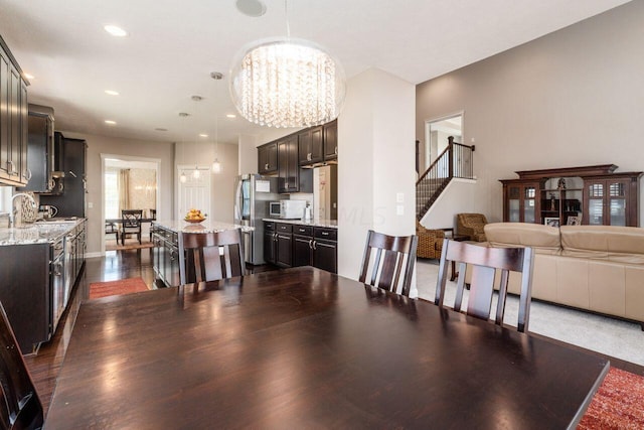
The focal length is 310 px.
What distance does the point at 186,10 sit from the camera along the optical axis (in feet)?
7.99

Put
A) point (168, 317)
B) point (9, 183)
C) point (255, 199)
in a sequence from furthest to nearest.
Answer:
point (255, 199), point (9, 183), point (168, 317)

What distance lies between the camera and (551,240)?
3395 mm

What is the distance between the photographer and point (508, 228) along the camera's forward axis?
359cm

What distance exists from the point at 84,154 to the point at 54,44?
3.72m

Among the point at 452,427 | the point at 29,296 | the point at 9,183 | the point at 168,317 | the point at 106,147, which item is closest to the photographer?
the point at 452,427

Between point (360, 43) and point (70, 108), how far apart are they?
4783 millimetres

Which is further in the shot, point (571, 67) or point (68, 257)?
point (571, 67)

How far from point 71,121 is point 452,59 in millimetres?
6418

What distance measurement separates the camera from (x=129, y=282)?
4465mm

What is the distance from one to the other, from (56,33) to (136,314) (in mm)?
3010

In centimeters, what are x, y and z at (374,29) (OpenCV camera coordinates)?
(46, -160, 269)

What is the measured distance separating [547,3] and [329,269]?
10.9ft

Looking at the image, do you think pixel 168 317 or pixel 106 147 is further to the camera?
pixel 106 147

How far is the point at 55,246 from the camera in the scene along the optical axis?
2652 mm

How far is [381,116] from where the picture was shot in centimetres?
349

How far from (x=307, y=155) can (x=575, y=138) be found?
617 cm

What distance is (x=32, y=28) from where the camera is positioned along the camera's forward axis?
2.71 m

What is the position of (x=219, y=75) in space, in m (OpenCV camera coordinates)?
(-1.20, -1.64, 3.64)

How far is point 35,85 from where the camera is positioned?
3.96 m

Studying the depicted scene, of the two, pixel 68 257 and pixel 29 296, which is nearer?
pixel 29 296

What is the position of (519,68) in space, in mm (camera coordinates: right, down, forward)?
(5013, -3699, 7863)

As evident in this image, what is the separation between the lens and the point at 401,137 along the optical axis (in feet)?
12.2
